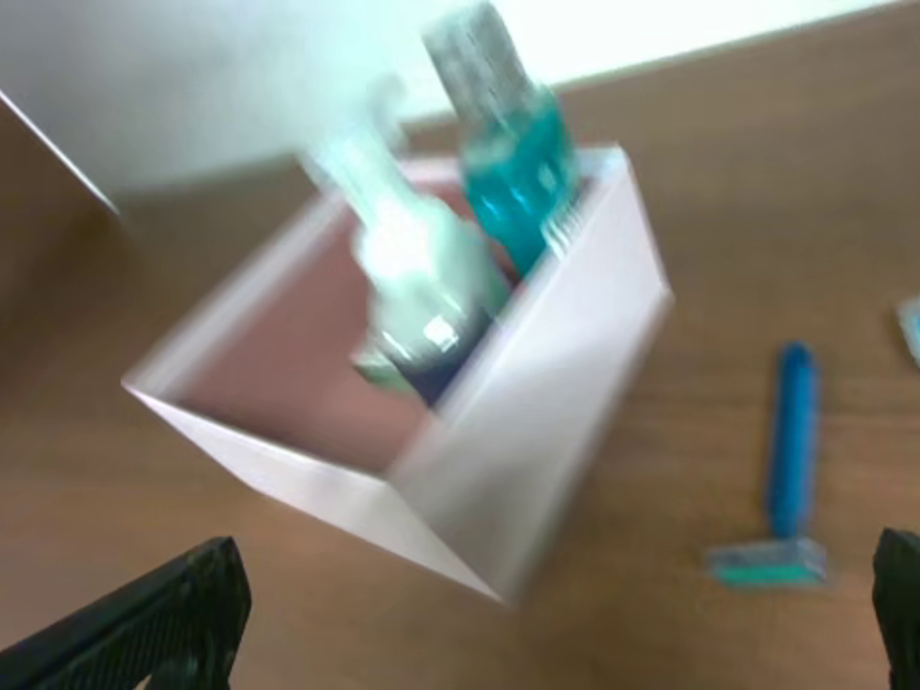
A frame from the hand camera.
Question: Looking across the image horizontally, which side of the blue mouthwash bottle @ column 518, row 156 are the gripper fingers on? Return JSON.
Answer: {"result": "right"}

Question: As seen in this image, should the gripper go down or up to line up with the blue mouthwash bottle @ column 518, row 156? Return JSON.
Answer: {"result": "up"}

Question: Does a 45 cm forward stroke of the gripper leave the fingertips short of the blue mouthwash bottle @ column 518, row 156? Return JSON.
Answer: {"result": false}

